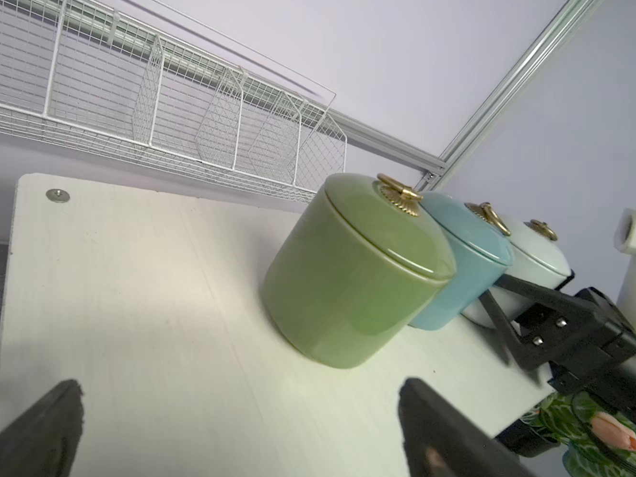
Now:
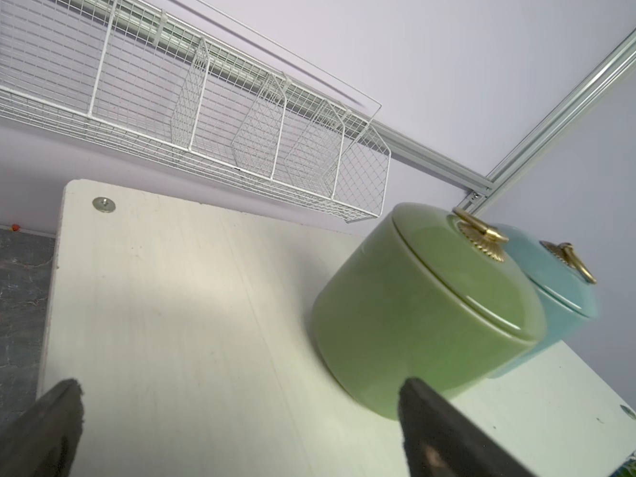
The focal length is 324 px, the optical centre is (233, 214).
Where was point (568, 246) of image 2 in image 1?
[487, 205]
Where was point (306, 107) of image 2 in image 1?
[264, 99]
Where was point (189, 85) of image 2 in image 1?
[146, 83]
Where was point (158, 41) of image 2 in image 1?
[112, 40]
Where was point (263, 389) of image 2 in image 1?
[216, 351]
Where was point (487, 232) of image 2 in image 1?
[403, 191]
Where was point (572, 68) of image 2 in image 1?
[506, 51]
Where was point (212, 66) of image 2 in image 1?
[169, 62]
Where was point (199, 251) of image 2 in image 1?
[155, 234]
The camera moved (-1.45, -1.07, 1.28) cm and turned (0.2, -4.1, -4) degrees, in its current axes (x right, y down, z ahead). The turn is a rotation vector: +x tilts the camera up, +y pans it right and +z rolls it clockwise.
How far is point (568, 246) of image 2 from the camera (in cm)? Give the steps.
In image 1: (487, 205)
Lens distortion: small
Corrected for the turn = (487, 205) rotated by (-0.2, 4.1, 4) degrees = (527, 225)
Parallax in x = 527 - 568 = -41 px
Pixels from centre = 527 - 233 = 294 px
Depth = (focal length * move right - pixels from centre * move ahead) / parallax = (324 * (-1.45) - 294 * 1.28) / (-41) = (-469.8 - 376.32) / (-41) = -846.12 / (-41) = 20.6 cm
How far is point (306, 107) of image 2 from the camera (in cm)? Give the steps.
In image 1: (264, 99)
Lens distortion: small, but non-square pixels can throw off triangulation
Estimated depth ~ 53.3 cm
